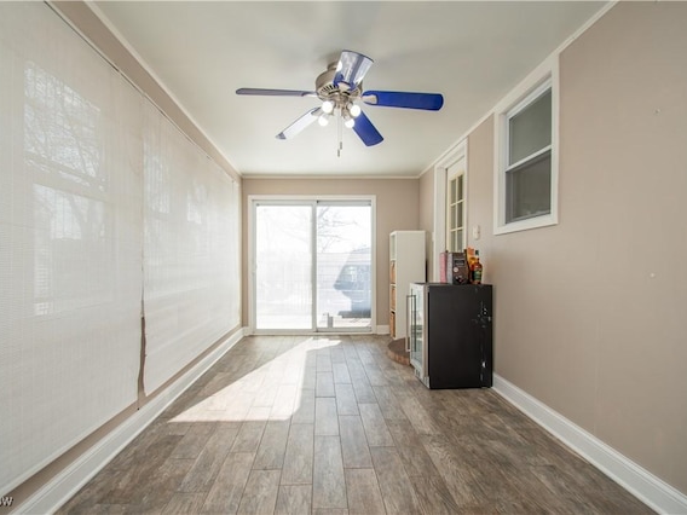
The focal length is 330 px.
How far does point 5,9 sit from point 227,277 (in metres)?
3.11

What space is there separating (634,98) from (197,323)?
335 cm

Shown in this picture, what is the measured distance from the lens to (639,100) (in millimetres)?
1564

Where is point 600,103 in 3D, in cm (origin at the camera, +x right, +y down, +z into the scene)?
(134, -81, 178)

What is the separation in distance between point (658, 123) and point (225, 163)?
151 inches

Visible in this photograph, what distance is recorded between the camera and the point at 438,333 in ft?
9.02

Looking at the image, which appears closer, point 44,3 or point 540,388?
point 44,3

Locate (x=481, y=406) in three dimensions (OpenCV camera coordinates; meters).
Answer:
(1.01, 1.10, 2.45)

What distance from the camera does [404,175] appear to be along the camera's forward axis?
4992mm

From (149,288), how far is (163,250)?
1.11ft

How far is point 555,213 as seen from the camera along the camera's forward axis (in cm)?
209

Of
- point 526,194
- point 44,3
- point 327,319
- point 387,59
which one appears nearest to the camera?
point 44,3

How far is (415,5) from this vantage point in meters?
1.68

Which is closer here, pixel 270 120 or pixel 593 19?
pixel 593 19

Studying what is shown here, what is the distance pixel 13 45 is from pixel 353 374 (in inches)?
120

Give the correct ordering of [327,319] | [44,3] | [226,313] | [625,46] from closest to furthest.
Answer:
[44,3] < [625,46] < [226,313] < [327,319]

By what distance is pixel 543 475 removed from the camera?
1672 mm

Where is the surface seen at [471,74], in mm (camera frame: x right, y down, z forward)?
(888, -1282, 2340)

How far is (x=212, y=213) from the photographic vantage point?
136 inches

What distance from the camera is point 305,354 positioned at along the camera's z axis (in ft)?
12.5

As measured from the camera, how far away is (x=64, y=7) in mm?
1453

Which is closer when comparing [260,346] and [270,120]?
[270,120]

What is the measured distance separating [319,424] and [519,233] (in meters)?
1.96
